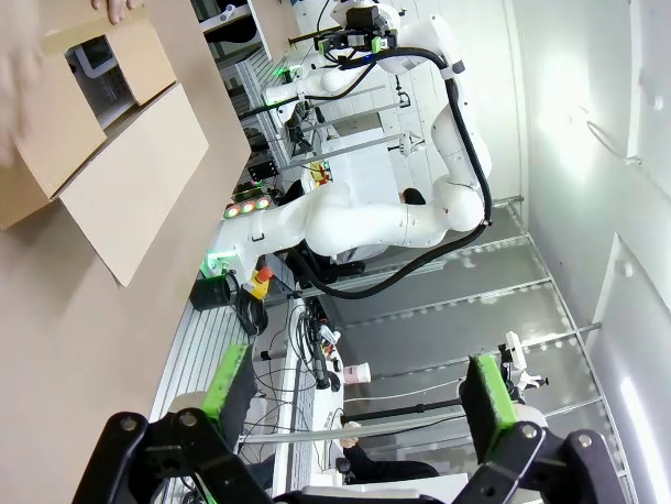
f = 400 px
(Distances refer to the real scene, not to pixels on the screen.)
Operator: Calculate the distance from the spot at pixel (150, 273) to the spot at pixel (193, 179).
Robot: Approximately 13.3 in
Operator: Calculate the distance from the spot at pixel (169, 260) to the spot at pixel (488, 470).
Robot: Approximately 28.0 in
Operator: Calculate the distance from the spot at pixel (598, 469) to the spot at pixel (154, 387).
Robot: Approximately 23.0 in
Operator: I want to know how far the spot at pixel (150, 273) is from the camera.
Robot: Approximately 24.6 in
